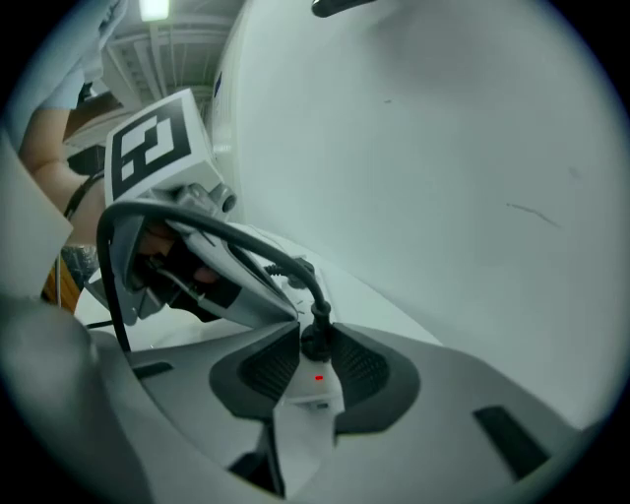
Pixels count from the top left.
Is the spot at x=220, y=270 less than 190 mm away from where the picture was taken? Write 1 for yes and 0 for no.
1
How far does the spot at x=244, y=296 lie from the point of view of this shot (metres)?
0.085
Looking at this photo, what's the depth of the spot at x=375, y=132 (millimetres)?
133
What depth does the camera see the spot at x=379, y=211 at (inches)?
6.4
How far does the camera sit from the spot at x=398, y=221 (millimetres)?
147
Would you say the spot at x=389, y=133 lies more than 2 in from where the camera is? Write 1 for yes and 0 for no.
1
